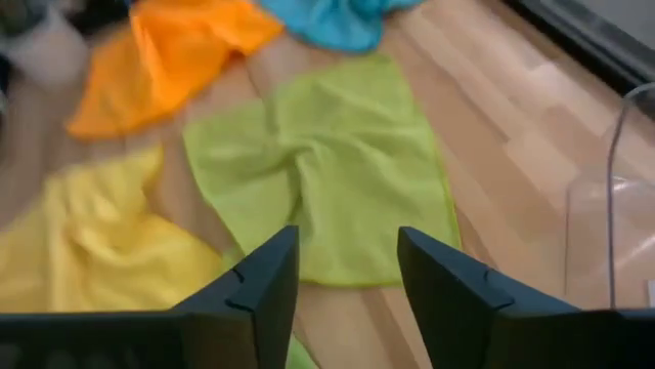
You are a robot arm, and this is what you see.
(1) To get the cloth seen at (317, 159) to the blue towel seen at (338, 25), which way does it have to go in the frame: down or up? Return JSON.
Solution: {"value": "up"}
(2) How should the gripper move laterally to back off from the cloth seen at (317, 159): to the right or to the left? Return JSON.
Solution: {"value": "right"}
